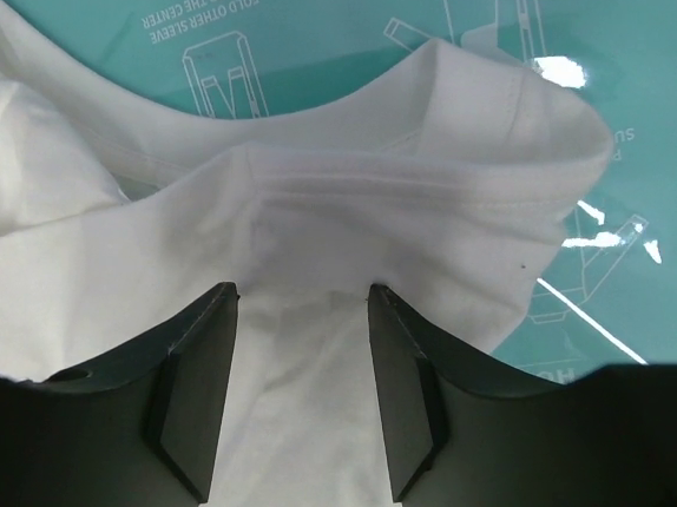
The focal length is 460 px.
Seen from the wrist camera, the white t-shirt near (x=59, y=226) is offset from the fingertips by 8.2 centimetres left.
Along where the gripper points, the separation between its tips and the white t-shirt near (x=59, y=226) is 2.1 centimetres.
